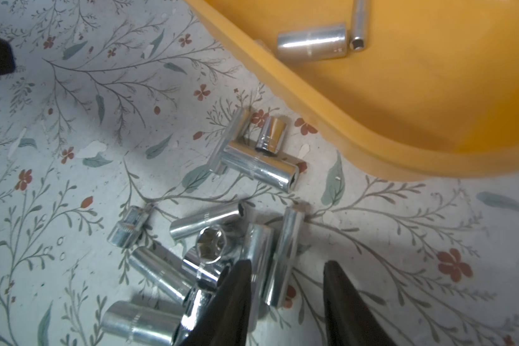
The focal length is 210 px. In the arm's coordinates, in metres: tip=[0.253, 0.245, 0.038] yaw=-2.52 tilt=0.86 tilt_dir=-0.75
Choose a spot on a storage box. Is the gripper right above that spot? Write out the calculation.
Storage box: pixel (330, 115)
Where the gripper would land: (297, 267)
Error right in the image ≈ 0.024 m
Error up in the image ≈ 0.048 m
Image right, in the arm's axes = (cos(yaw), sin(yaw)) = (cos(-2.52), sin(-2.52)) = (-0.813, -0.582)
Image up, in the arm's axes = (-sin(yaw), cos(yaw)) = (0.582, -0.813)
Move = error right × image right + error up × image up = 0.024 × (-0.813, -0.582) + 0.048 × (0.582, -0.813) = (0.008, -0.053) m
New position = tip + move = (0.253, 0.245) + (0.008, -0.053) = (0.261, 0.192) m
Distance to move = √(0.008² + (-0.053)²) = 0.054 m
Lined up (within 0.02 m)? 0.054 ≥ 0.02, so no
